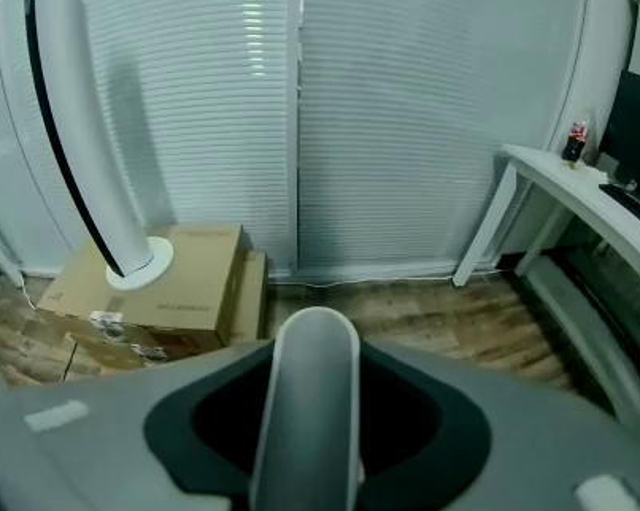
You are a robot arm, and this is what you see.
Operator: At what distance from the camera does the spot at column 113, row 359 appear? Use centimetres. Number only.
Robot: 71.9
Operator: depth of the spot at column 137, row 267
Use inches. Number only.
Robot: 26.0
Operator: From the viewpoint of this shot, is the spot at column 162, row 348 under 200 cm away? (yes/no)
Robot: Yes
